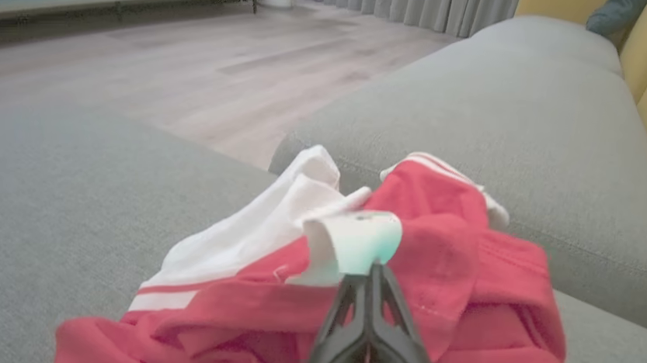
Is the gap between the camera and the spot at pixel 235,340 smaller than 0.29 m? yes
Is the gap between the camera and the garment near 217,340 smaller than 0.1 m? no
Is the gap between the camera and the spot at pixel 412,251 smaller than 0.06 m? no
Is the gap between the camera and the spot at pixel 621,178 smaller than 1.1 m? yes
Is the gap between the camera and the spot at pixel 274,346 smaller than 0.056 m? no
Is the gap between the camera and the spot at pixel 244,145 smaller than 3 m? yes
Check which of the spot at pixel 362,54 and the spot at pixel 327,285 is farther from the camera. the spot at pixel 362,54
